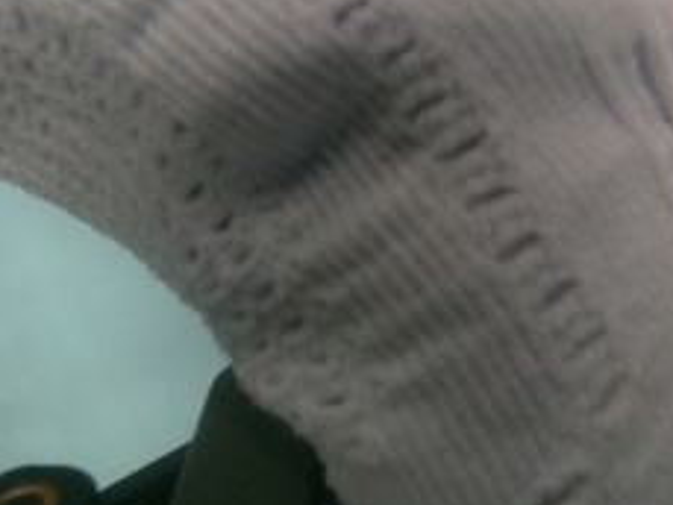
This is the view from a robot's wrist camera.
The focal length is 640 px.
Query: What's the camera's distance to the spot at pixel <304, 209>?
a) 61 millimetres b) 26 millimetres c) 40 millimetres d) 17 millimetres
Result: a
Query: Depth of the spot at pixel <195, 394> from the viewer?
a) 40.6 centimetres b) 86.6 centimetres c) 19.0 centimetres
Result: c
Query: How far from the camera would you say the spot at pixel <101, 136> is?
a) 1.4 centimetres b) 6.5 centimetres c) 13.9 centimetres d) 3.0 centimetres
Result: b
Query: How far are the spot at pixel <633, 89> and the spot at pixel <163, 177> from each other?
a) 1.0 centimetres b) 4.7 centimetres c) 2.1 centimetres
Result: b
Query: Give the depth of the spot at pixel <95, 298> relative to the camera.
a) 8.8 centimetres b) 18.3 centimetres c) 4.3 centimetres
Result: b
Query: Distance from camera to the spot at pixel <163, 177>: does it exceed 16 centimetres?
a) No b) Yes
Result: a
